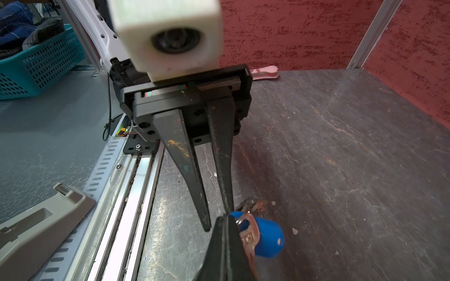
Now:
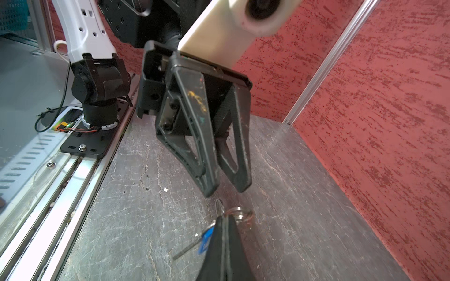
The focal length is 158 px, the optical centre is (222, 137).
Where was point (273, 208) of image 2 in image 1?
[349, 180]
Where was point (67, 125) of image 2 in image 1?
[126, 130]
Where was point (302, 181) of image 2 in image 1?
[389, 139]
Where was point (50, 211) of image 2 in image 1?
[126, 205]
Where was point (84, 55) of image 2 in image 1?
[111, 60]
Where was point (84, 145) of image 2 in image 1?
[139, 145]
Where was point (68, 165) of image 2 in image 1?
[131, 165]
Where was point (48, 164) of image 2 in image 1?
[117, 166]
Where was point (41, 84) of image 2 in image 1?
[102, 100]
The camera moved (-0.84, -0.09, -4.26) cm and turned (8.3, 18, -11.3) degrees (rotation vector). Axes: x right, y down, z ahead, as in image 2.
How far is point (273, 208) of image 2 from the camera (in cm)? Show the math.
Same point in image 1: (349, 180)
Lens distortion: small, but non-square pixels can throw off triangulation
Depth by eye ≈ 38.9 cm
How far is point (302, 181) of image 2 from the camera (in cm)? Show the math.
Same point in image 1: (389, 139)
Lens distortion: small
Without the rotation = (389, 139) rotated by (-8.3, -18, 11.3) degrees = (306, 181)
Disparity in x = 306 − 302 = 4 px, too small to triangulate
Depth by eye ≈ 51.2 cm
